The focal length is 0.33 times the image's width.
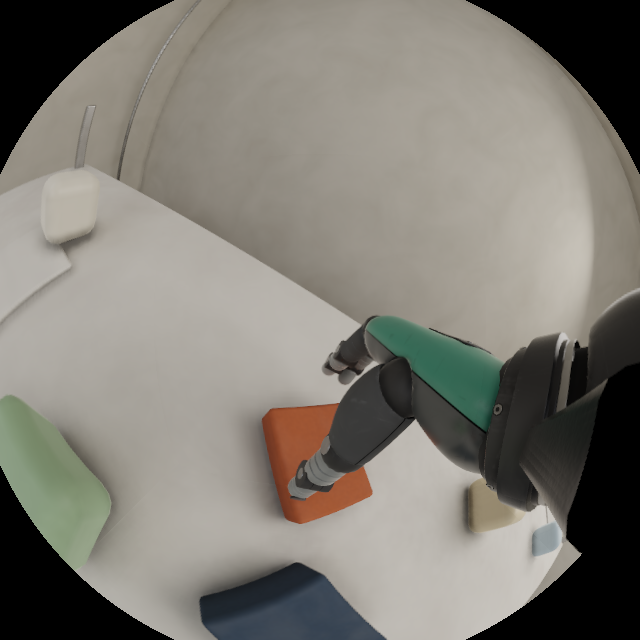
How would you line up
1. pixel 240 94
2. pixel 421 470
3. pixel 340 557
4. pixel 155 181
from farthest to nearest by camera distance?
pixel 155 181 → pixel 240 94 → pixel 421 470 → pixel 340 557

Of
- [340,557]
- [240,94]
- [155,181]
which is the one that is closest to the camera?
[340,557]

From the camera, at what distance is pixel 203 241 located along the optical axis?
1.340 feet

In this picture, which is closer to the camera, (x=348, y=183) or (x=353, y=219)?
(x=348, y=183)

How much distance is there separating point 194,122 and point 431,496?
2.358m

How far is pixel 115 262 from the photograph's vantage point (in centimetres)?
24.1

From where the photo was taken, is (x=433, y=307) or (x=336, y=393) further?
(x=433, y=307)

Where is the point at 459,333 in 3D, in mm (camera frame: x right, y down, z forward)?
(1112, 108, 1435)

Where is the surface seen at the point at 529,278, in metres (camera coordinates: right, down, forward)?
(1.579, -0.313, 1.015)

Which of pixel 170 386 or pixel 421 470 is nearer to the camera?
pixel 170 386

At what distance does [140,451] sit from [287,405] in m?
0.192

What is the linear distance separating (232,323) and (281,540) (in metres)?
0.300

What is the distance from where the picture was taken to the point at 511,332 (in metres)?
1.278

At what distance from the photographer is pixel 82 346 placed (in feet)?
0.465

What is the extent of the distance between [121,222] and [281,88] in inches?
54.76

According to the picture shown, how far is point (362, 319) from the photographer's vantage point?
1.599 meters

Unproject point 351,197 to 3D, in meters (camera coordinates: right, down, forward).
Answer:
(0.194, -0.753, 1.143)

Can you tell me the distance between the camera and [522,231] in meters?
0.880

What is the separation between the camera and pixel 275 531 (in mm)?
137

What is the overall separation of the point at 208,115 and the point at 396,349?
2001 mm

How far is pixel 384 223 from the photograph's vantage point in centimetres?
118.2

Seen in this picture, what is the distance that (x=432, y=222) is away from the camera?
3.572 feet

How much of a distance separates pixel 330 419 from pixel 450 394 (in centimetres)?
19.6
